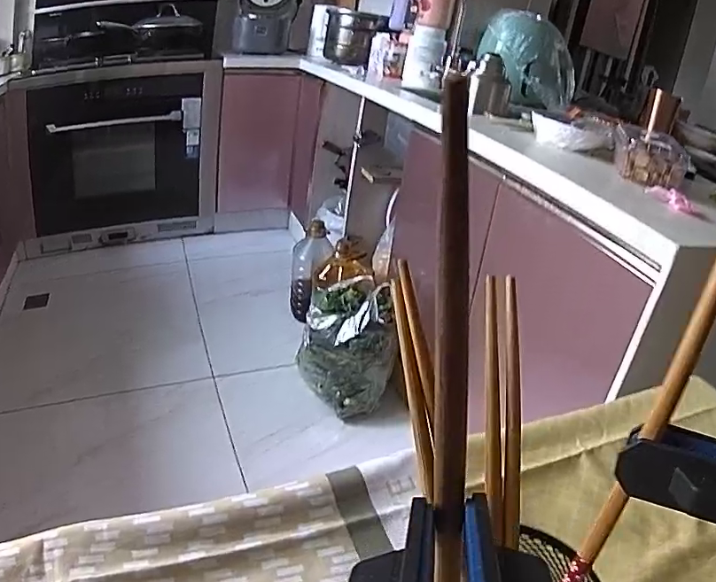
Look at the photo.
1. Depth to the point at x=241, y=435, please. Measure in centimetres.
Roughly 139 centimetres.
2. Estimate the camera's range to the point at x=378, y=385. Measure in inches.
About 57 inches from the camera.
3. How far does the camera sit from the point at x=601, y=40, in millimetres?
Roughly 3204 millimetres from the viewpoint.
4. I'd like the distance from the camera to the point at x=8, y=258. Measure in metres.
Around 1.97 metres.
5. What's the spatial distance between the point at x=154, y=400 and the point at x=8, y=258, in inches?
45 inches or so.
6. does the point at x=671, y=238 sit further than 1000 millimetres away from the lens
no
